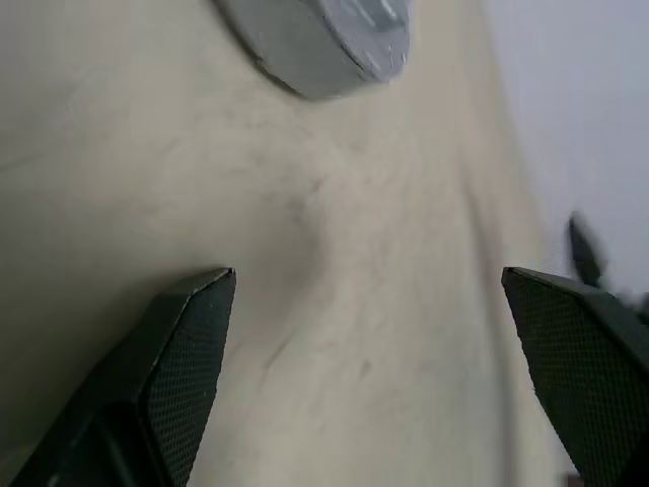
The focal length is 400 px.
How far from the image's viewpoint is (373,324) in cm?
16.3

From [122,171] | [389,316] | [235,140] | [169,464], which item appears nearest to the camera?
[169,464]

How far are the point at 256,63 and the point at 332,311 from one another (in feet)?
0.28

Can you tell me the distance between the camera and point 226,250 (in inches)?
4.11

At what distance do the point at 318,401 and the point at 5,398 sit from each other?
83 mm

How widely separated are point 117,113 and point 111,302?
0.04m

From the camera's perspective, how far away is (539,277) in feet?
0.29

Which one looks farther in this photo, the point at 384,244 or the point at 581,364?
the point at 384,244

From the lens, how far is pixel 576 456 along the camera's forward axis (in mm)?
72

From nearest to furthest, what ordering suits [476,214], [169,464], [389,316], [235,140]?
[169,464], [235,140], [389,316], [476,214]

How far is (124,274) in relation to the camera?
3.19 inches

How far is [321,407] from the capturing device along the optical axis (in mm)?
126

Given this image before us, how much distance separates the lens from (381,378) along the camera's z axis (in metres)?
0.16

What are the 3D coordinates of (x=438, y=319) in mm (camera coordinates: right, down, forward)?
(65, 41, 226)

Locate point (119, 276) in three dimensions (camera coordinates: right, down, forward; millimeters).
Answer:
(-42, 6, 80)

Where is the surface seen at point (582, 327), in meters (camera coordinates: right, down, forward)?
(0.046, 0.014, 0.070)

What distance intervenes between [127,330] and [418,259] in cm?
16.2

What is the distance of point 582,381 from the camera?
6.9 cm

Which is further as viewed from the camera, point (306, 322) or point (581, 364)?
point (306, 322)

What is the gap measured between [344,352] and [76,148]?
0.10 meters

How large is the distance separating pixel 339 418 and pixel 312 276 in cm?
4.8

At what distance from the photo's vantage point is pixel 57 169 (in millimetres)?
72

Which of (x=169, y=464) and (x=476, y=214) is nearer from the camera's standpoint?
(x=169, y=464)
